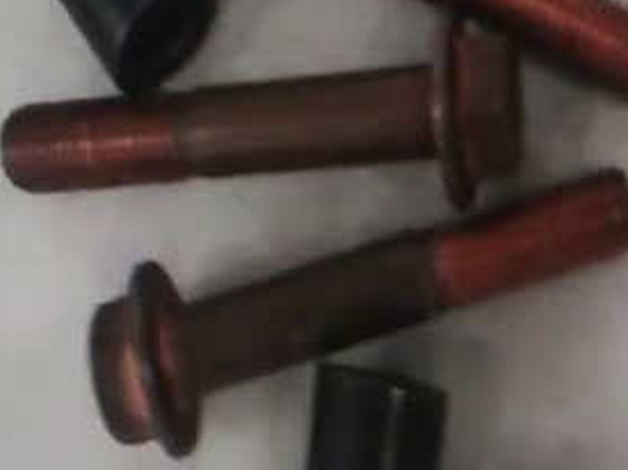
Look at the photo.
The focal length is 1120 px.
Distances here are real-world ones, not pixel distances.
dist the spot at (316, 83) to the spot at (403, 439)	4.8 centimeters
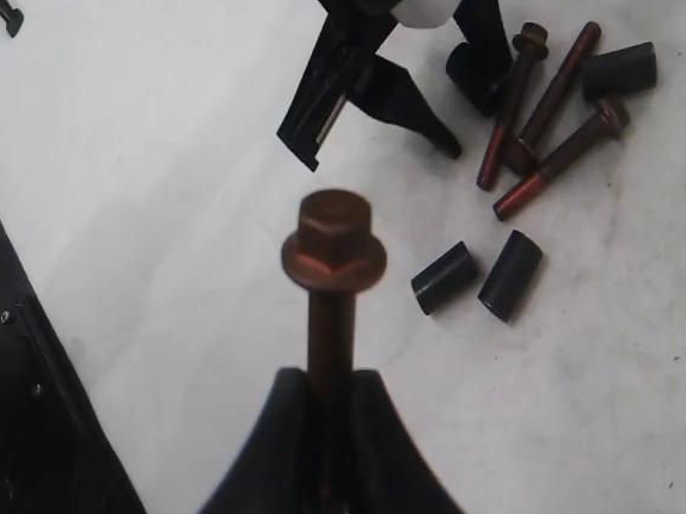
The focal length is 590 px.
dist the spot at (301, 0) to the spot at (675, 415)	31.5 centimeters
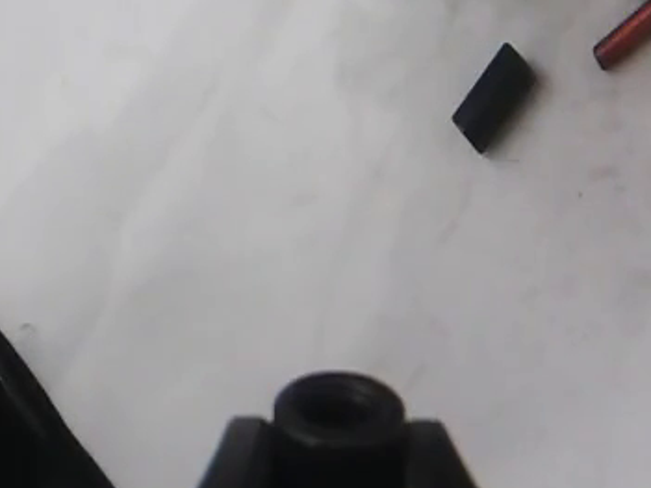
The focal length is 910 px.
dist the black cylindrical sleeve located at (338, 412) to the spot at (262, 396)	28.4 centimeters
